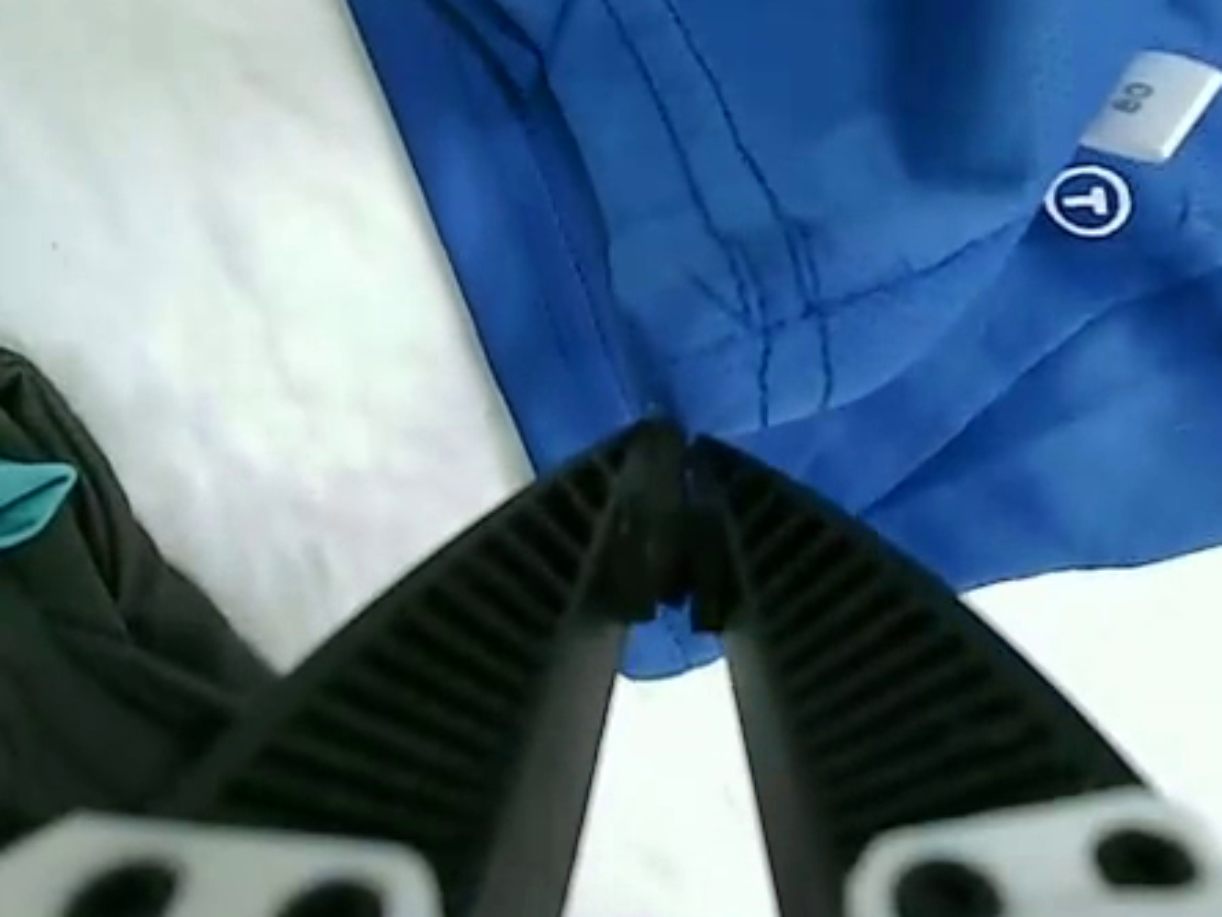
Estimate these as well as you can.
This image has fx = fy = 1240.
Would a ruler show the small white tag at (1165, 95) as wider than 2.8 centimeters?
no
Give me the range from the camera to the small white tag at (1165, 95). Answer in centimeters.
around 19.0 centimeters
